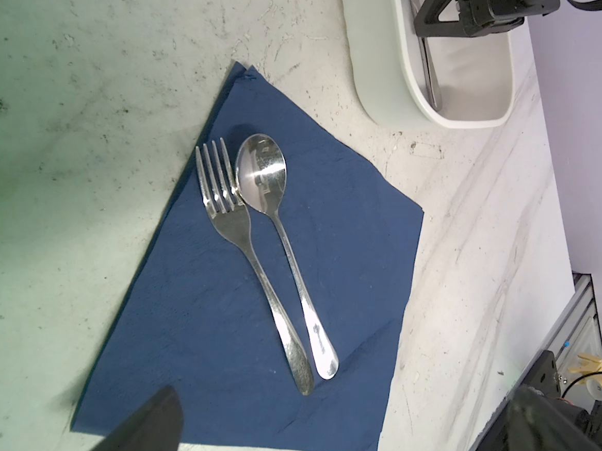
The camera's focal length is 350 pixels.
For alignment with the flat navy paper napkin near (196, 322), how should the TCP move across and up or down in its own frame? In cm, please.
Left by 8.4 centimeters, then down by 5.2 centimeters.

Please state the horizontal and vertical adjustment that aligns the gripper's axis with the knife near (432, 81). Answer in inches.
Right by 3.5 inches, then up by 1.5 inches.

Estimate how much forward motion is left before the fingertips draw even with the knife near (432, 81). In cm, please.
31.0 centimeters.

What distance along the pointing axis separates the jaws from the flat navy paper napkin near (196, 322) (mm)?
88 millimeters.

